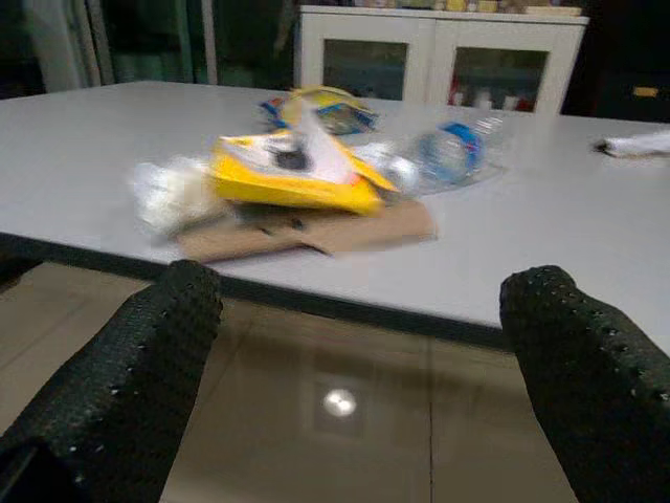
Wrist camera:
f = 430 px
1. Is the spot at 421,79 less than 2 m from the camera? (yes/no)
Yes
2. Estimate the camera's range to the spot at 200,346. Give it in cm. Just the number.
8.6
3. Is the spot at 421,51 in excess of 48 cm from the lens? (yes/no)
Yes
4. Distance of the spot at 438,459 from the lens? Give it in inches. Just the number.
35.7
